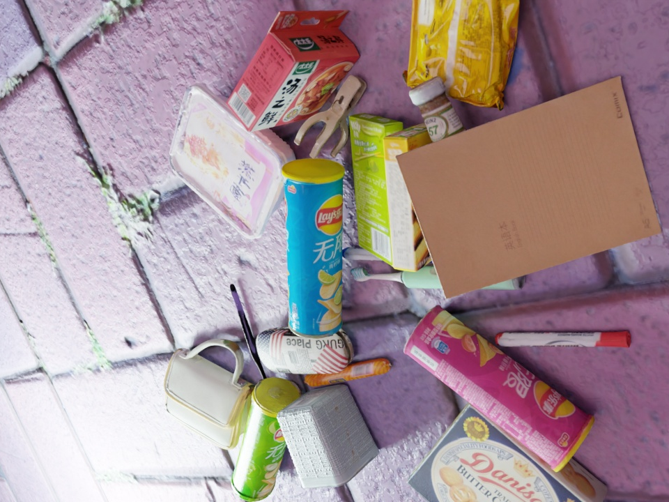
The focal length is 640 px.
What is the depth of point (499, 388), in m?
0.673
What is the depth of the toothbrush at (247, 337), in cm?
95.9
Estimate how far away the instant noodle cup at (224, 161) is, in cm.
81.1
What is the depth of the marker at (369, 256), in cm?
75.8
